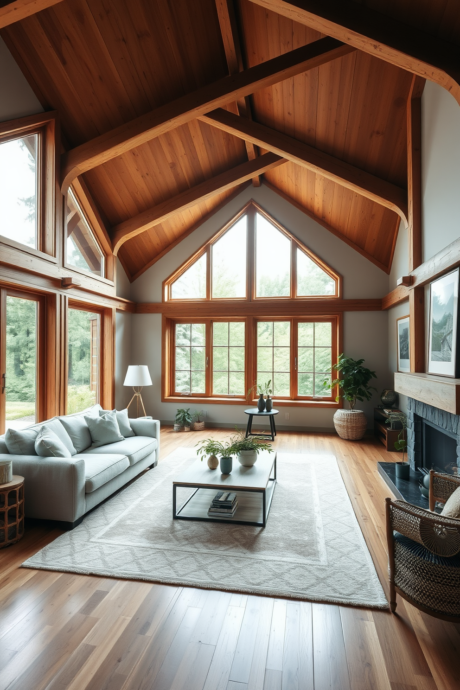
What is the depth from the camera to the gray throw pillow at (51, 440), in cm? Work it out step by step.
Opposite edges: (43, 426), (68, 457)
True size across the line of sight ≈ 35.0 cm
Size in the image = √((68 - 43)² + (457 - 426)²) = 40 px
Focal length ≈ 400 px
Distance from the camera = focal length × true size / size in the image = 400 × 35.0 / 40 = 350.0 cm
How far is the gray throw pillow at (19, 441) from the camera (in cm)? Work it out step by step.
Opposite edges: (4, 435), (37, 435)
True size across the line of sight ≈ 29.7 cm
Size in the image = 37 - 4 = 33 px
Distance from the camera = focal length × true size / size in the image = 400 × 29.7 / 33 = 360.0 cm
